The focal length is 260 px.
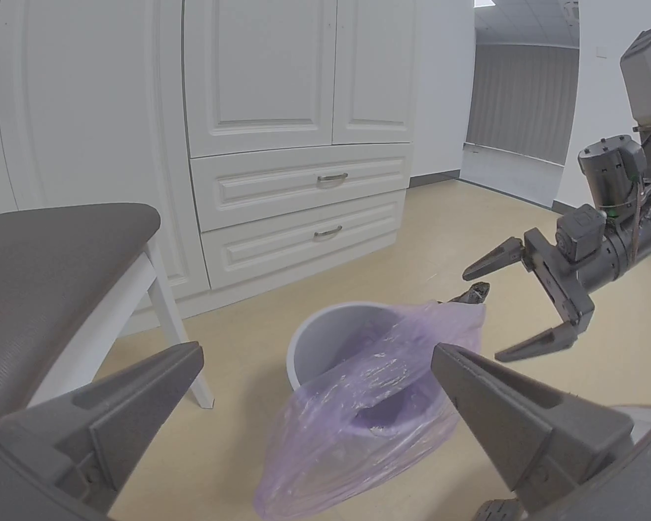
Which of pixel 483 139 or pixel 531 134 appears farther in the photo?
pixel 483 139

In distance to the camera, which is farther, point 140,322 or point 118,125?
point 140,322

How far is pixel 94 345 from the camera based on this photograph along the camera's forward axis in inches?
6.75

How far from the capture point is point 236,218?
0.627 metres

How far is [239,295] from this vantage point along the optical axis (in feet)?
2.500

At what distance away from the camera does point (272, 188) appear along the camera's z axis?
646mm

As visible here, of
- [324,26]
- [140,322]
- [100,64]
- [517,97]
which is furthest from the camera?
[517,97]

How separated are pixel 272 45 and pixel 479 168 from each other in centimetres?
352.0

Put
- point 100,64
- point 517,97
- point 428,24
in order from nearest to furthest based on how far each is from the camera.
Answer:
point 100,64 < point 428,24 < point 517,97

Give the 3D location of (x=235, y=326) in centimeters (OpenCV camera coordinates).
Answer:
(-24.7, 18.8, 69.0)

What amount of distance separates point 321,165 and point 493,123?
277.36 inches

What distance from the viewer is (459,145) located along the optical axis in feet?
7.057

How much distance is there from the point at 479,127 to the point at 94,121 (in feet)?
24.865

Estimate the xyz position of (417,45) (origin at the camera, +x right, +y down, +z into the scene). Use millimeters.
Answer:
(343, -752, 689)

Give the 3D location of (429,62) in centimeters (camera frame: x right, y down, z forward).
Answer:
(78.7, -141.5, 145.3)

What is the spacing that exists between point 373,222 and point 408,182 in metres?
0.227

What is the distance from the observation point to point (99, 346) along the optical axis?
0.177 metres

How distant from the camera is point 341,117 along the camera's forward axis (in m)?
0.664

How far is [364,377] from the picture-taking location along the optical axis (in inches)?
11.63

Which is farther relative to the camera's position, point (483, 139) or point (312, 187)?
point (483, 139)

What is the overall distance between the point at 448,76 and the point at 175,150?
2.182 meters

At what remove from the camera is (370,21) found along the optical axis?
1.805ft

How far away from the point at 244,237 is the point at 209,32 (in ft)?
1.654
